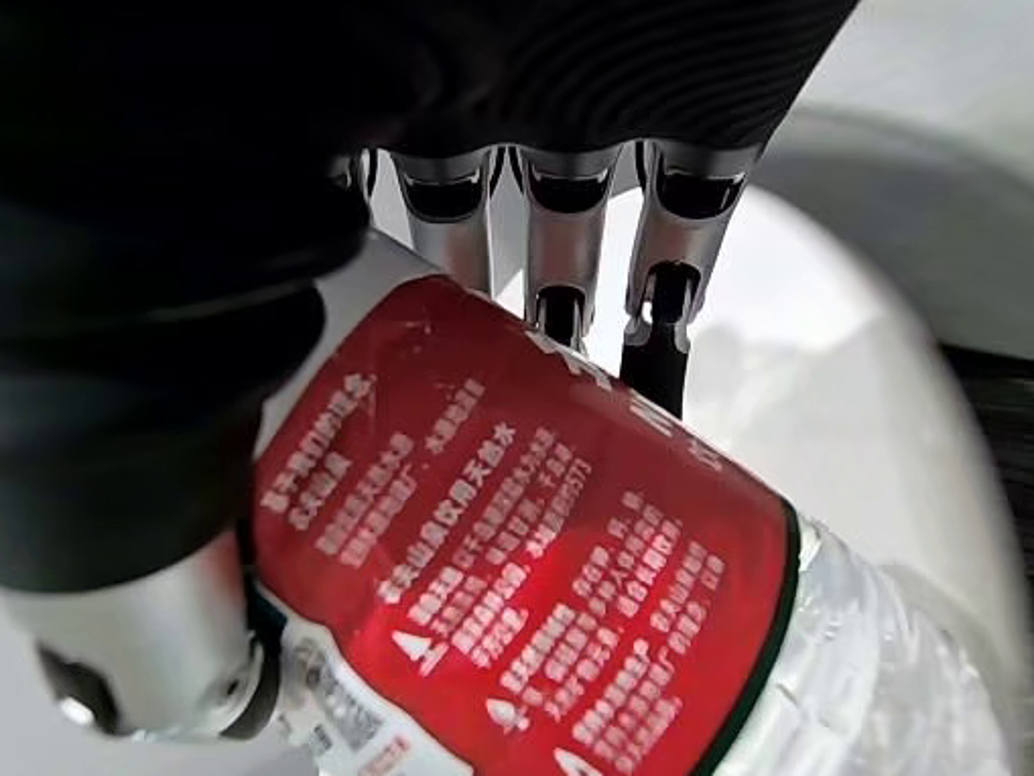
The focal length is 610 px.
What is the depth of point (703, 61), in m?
0.060
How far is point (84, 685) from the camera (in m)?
0.069
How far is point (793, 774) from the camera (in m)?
0.070
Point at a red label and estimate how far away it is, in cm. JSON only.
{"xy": [529, 559], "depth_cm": 7.6}
